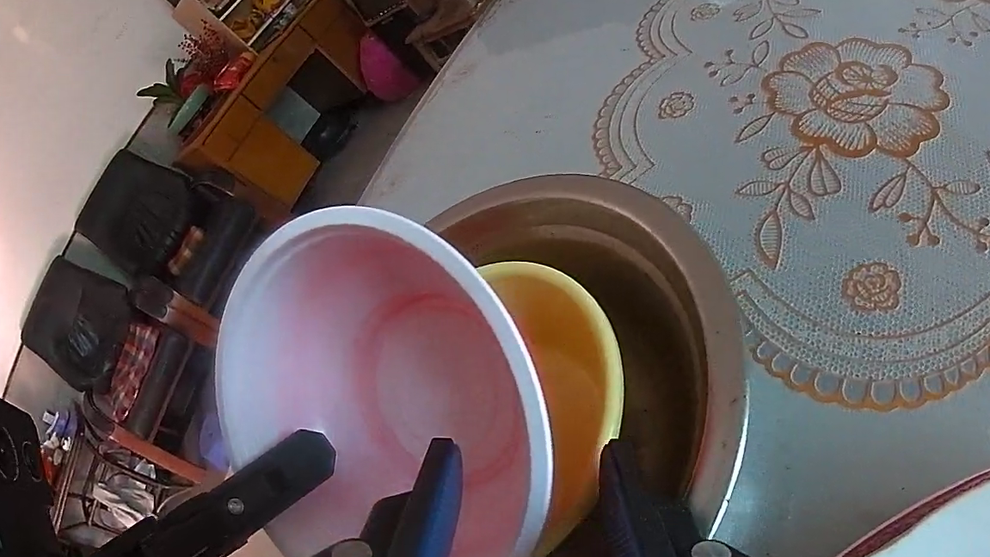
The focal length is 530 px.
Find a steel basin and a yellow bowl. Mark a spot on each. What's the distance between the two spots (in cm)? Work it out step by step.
Steel basin: pixel (662, 291), depth ≈ 14.7 cm
Yellow bowl: pixel (567, 334), depth ≈ 15.2 cm
Gap across the image ≈ 3.0 cm
Depth gap = 15.2 - 14.7 = 0.5 cm
Total distance = √(gap across the image² + depth gap²) = √(3.0² + 0.5²) = 3.0 cm
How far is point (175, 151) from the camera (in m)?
2.25
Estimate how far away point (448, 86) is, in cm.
41.3
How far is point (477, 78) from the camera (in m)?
0.39
